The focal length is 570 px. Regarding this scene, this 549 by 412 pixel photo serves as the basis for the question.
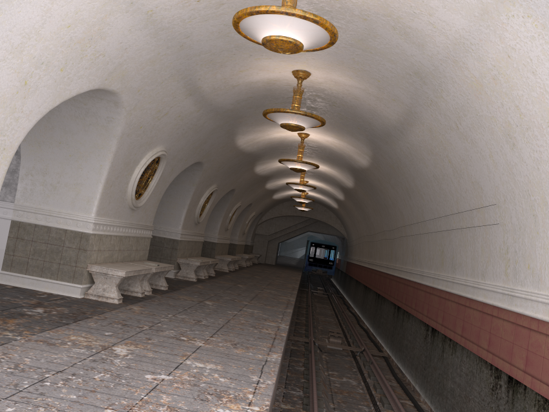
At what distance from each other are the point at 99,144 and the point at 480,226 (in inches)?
217

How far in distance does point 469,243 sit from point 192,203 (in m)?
8.15

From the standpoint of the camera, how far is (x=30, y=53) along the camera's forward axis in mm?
5269

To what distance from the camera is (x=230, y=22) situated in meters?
6.97

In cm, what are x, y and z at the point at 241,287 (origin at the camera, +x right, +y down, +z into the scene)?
(-89, 215, 1522)

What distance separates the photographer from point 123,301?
29.1 feet

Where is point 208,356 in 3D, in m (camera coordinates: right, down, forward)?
(-0.69, 1.58, 6.03)

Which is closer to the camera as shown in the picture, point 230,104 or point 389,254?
point 230,104

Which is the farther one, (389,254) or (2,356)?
(389,254)

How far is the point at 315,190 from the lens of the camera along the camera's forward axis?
2619 cm

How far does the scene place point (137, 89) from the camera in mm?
7619

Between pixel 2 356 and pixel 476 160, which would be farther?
pixel 476 160

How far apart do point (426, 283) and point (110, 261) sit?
5841mm

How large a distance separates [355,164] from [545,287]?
956 centimetres

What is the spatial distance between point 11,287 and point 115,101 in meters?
3.26

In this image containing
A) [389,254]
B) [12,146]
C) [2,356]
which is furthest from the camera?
[389,254]

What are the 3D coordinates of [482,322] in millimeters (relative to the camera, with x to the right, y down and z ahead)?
(2662, 1495, 7496)

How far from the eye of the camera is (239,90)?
386 inches

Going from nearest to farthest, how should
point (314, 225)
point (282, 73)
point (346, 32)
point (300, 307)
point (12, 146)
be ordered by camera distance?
point (12, 146) < point (346, 32) < point (282, 73) < point (300, 307) < point (314, 225)

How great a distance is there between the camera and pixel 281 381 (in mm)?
9898

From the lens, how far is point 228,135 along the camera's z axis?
12.6 metres

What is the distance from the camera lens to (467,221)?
838 cm

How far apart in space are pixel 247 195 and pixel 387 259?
7.29m
